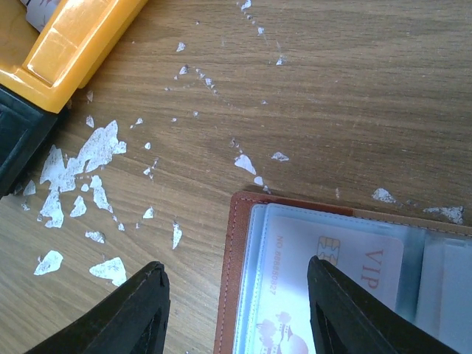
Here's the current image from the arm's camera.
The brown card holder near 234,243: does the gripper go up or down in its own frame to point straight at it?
down
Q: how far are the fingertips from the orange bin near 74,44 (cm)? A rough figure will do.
15
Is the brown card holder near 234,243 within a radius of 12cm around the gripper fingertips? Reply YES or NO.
YES
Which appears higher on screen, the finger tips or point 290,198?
point 290,198
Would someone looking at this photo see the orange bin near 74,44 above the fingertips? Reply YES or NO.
YES
